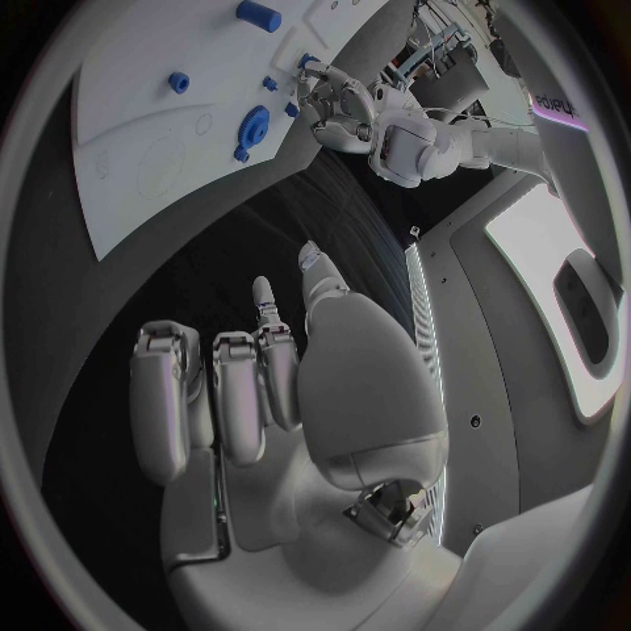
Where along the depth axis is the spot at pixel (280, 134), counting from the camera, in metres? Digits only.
0.30
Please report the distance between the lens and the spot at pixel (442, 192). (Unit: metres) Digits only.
2.07
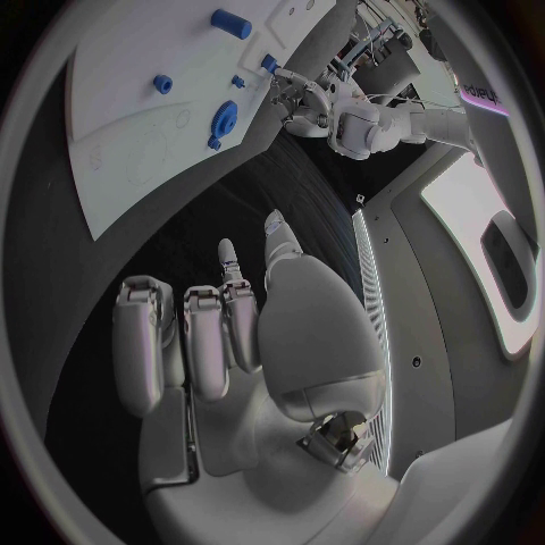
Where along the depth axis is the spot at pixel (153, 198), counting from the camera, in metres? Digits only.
0.20
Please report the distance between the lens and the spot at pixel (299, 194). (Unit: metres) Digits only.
1.46
